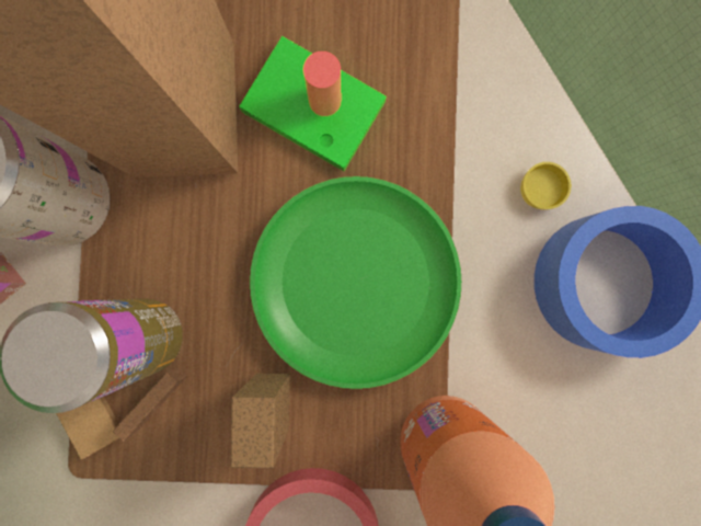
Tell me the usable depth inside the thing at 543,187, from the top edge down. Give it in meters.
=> 0.011 meters
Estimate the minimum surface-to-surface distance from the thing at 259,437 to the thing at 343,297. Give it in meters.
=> 0.007 meters
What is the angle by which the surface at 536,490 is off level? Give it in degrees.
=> 60 deg
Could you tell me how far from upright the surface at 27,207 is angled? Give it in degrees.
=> 0 deg
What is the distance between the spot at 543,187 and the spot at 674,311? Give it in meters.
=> 0.119 meters
